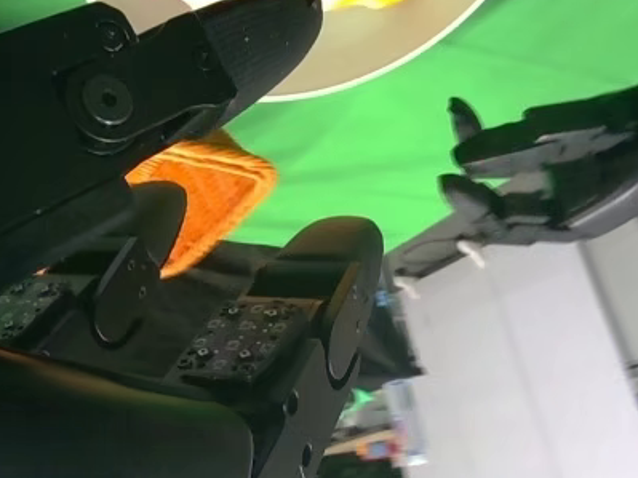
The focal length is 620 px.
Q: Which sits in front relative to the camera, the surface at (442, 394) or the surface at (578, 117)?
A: the surface at (578, 117)
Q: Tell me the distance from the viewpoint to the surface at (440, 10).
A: around 337 millimeters
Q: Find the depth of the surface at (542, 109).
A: around 386 millimeters
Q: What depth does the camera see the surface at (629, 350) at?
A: around 2119 millimeters
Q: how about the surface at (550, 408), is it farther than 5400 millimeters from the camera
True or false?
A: false
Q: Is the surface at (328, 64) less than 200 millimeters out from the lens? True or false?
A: false
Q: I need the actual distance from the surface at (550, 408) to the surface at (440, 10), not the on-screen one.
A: around 2065 millimeters
